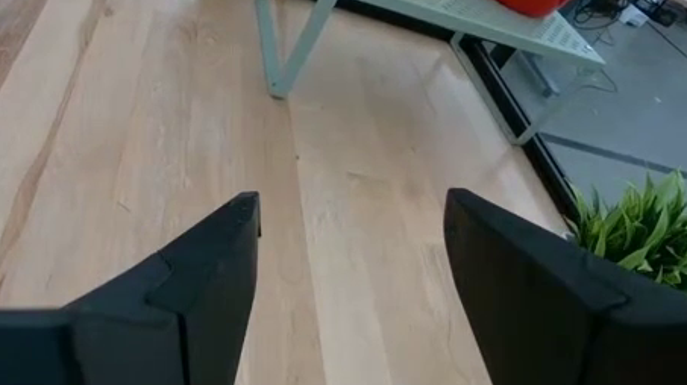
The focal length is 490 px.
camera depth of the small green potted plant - 309 millimetres
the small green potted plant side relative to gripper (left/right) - Right
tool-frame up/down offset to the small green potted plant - Down by 118 millimetres
